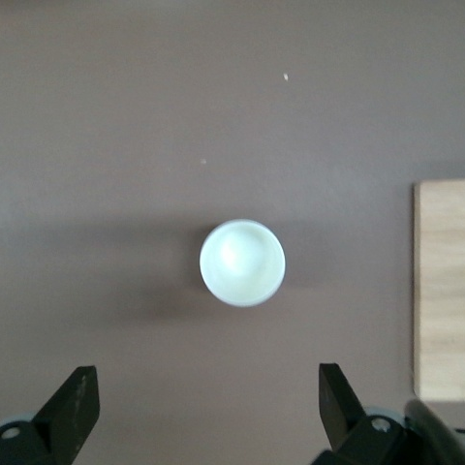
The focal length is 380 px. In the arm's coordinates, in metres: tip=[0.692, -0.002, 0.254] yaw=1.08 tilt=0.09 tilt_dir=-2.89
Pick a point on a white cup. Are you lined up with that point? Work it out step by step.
White cup: at (253, 276)
Going straight down, the gripper lands at: (232, 286)
Gap right in the image ≈ 0.020 m
Gap up in the image ≈ 0.007 m
Image right, in the arm's axes = (cos(yaw), sin(yaw)) = (cos(1.08), sin(1.08)) = (0.471, 0.882)
Image up, in the arm's axes = (-sin(yaw), cos(yaw)) = (-0.882, 0.471)
Move = gap right × image right + gap up × image up = 0.020 × (0.471, 0.882) + 0.007 × (-0.882, 0.471) = (0.003, 0.021) m
Goal = tip + move = (0.692, -0.002) + (0.003, 0.021) = (0.695, 0.019) m
Distance to move = √(0.003² + 0.021²) = 0.021 m
Lined up (within 0.02 m)? 0.021 ≥ 0.02, so no
